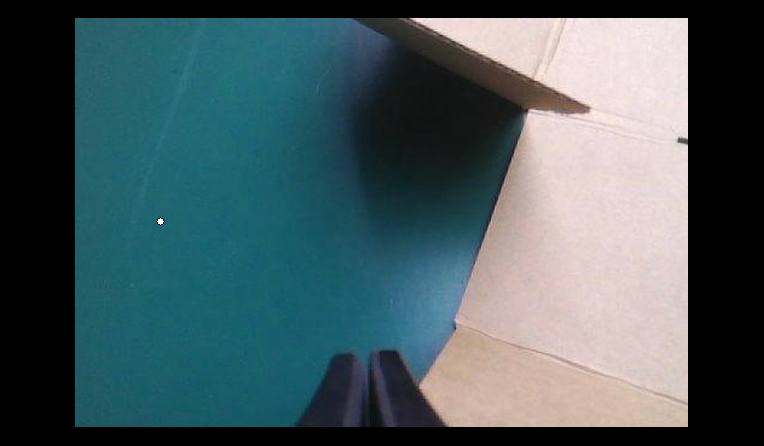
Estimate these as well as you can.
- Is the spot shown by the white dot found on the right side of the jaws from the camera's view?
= no
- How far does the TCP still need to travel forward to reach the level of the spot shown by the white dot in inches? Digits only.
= 5.7
